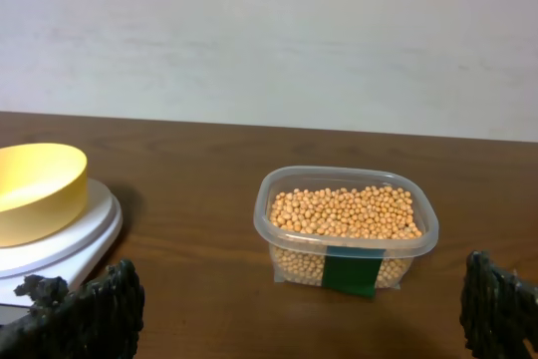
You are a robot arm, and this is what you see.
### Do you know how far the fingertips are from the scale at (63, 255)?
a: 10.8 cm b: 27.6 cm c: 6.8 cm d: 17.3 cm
b

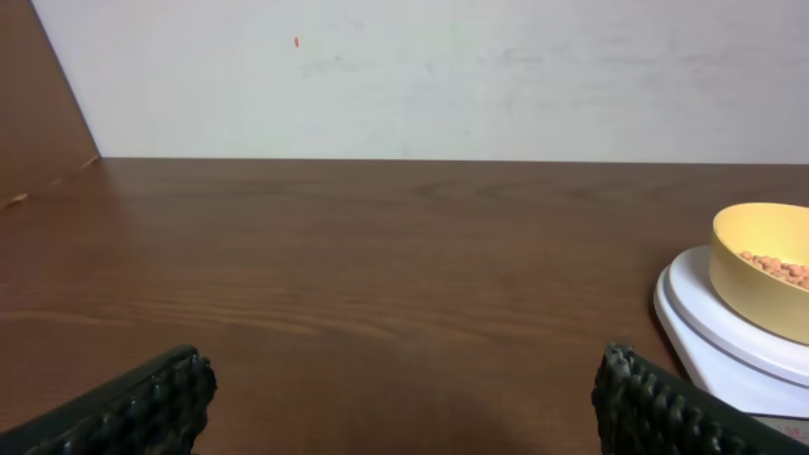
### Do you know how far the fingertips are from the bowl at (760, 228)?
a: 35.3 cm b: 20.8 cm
a

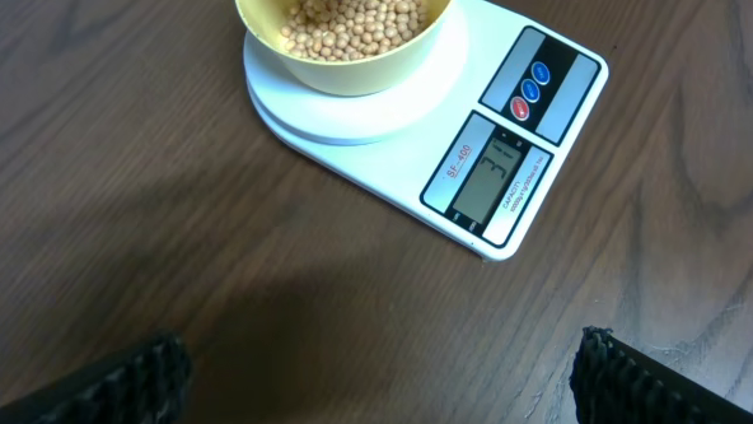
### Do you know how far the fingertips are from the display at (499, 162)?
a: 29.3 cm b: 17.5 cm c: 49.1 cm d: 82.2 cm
b

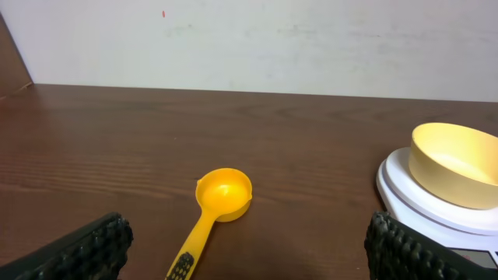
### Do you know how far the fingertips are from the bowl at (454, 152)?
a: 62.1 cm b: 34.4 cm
b

